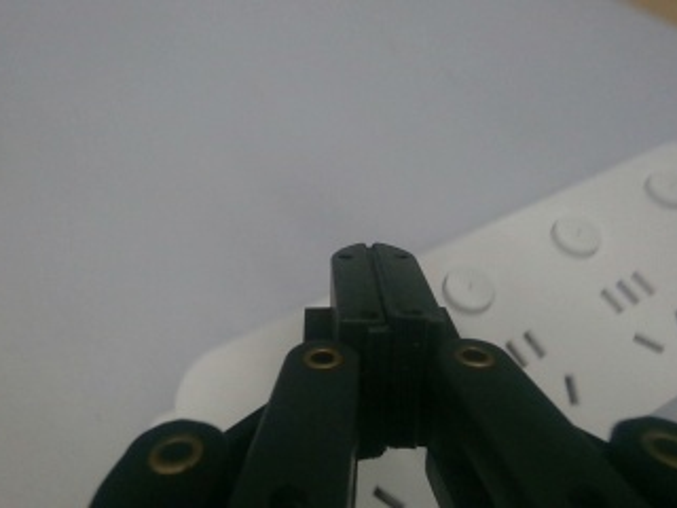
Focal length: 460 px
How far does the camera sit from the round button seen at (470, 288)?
~13.0cm

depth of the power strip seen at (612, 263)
~13.9cm

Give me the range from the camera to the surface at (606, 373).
~12.0cm

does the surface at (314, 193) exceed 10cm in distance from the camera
Yep

